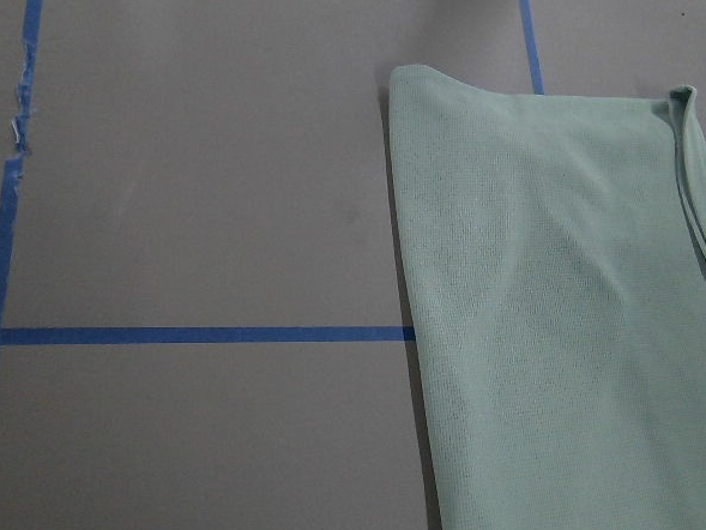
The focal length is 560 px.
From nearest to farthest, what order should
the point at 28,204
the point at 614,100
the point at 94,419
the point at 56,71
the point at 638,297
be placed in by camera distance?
the point at 94,419, the point at 28,204, the point at 56,71, the point at 638,297, the point at 614,100

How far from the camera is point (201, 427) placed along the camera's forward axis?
1.096 ft

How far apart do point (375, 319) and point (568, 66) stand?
0.30 m

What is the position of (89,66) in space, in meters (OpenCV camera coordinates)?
(-0.181, -0.136, 0.380)

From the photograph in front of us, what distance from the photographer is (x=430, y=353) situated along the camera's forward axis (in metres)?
0.38

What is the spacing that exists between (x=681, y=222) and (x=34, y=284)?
0.50 meters

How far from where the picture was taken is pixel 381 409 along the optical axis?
36.6 centimetres

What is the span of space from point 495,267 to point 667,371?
158 millimetres

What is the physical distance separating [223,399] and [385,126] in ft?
0.77

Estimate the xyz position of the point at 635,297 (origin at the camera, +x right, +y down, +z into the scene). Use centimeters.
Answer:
(22.3, 2.6, 44.3)

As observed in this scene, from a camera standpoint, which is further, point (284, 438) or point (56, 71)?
point (56, 71)

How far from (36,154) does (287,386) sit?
8.63 inches

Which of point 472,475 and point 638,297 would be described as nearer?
point 472,475

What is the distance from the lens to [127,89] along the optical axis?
383 mm

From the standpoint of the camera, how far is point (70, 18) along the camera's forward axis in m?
0.39

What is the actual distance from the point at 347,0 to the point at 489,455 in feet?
1.20

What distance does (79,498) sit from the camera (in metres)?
0.31

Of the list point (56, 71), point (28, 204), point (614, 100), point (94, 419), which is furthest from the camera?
point (614, 100)

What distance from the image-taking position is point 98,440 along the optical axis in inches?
12.50

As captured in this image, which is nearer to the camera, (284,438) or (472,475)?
(284,438)

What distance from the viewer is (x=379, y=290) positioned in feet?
1.28

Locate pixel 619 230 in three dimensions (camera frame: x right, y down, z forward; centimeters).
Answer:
(21.7, -2.8, 46.0)

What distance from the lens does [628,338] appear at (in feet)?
1.41
